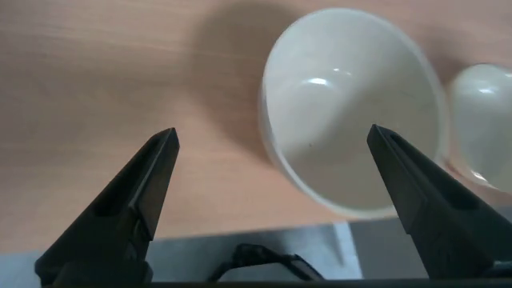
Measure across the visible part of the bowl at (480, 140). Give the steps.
Actual size ≈ 13.3 cm
Edges: (480, 64), (480, 184)
Size in the image = 184 − 64 = 120 px
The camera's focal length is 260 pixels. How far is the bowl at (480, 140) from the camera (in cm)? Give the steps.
Distance from the camera = focal length × actual size / size in the image = 260 × 13.3 / 120 = 28.8 cm
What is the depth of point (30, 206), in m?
0.183
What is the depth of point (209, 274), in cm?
88.5
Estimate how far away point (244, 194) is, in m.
0.223
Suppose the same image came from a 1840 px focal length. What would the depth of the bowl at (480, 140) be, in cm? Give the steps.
Distance from the camera = focal length × actual size / size in the image = 1840 × 13.3 / 120 = 203.9 cm
